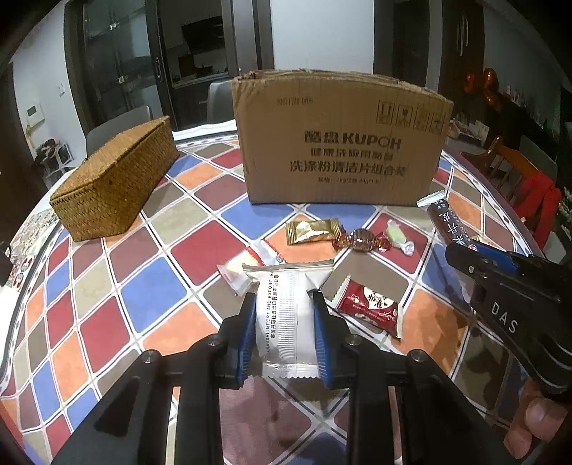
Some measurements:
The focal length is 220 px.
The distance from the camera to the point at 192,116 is 276.7cm.
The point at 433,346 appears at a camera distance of 13.9cm.
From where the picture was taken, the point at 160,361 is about 6.3cm away.
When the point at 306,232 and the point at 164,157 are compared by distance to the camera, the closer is the point at 306,232.
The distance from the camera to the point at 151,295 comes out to 18.8cm.
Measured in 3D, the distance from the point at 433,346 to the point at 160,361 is 19.3cm.
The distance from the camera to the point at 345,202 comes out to 26.0cm.
